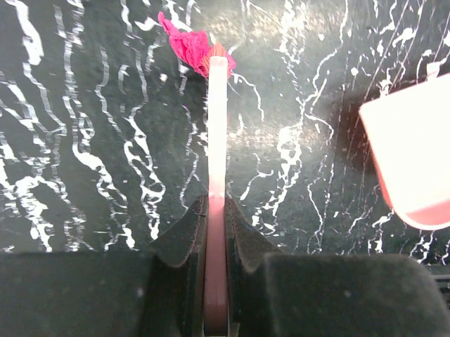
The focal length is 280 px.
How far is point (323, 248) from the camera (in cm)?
35.7
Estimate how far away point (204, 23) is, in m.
0.251
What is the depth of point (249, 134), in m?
0.294
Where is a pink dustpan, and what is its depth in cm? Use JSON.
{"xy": [406, 122], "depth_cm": 24.0}
